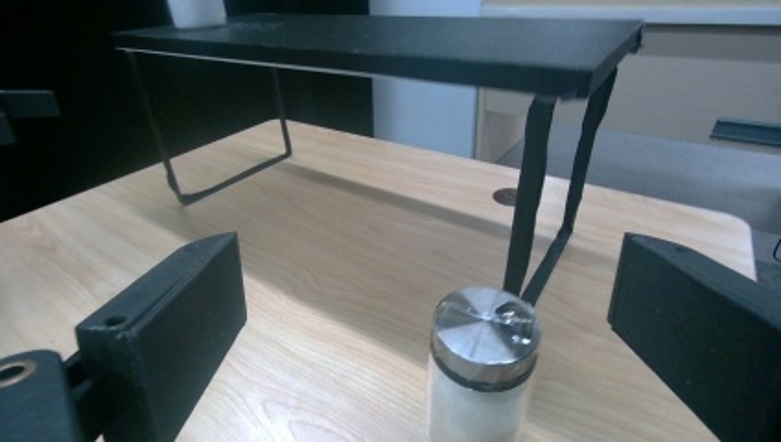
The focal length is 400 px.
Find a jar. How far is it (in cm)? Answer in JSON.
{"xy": [487, 326], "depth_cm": 22.9}
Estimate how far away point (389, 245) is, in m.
0.562
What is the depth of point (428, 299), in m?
0.468
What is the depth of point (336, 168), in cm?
78.6
